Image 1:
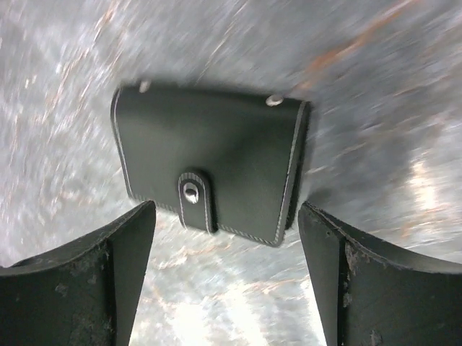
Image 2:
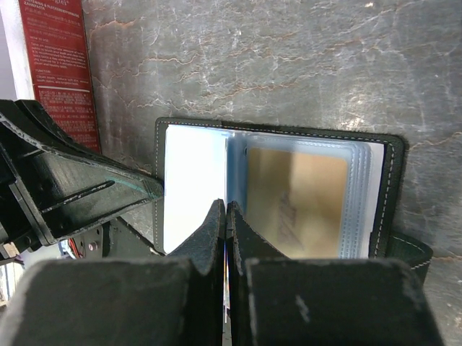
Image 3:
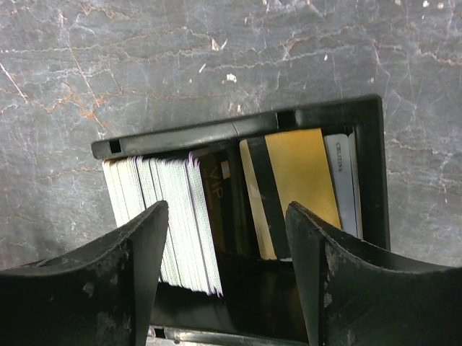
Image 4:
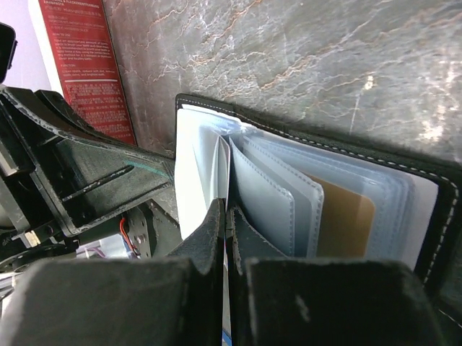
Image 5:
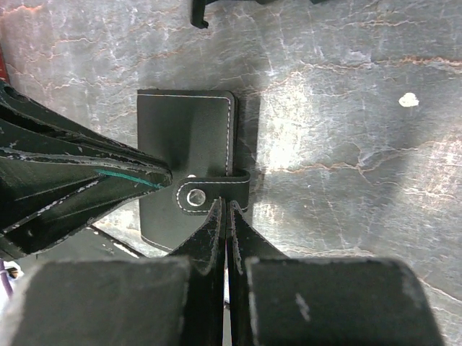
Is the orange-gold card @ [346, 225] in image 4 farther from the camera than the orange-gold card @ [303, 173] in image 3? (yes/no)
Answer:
No.
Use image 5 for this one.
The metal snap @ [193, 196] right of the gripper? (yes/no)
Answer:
No.
